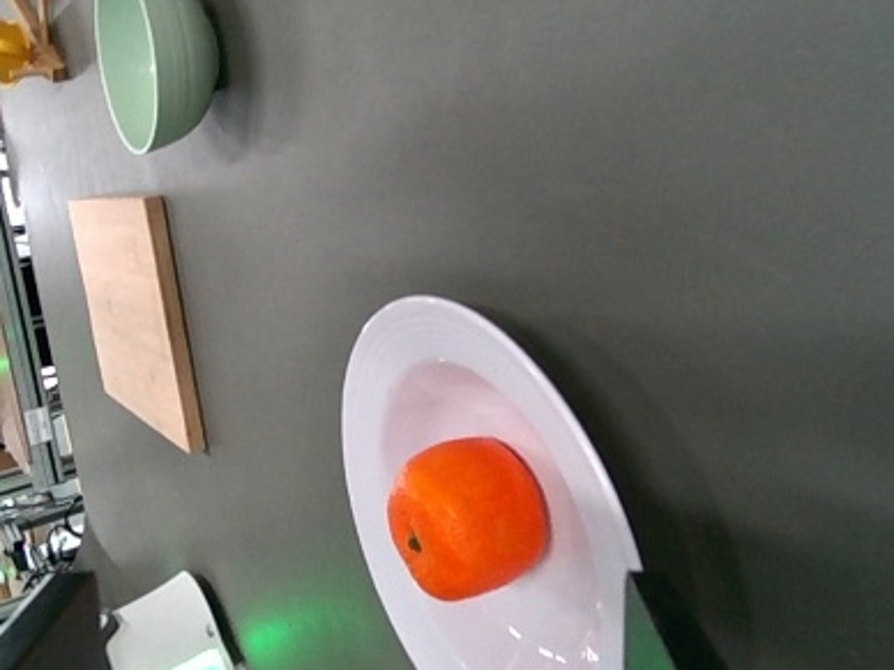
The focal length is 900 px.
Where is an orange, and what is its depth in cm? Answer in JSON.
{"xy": [471, 519], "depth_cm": 36.4}
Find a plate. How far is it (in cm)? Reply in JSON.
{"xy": [420, 353], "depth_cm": 40.8}
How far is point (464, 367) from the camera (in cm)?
39.3
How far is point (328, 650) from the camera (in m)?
0.66
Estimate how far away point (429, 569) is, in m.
0.37
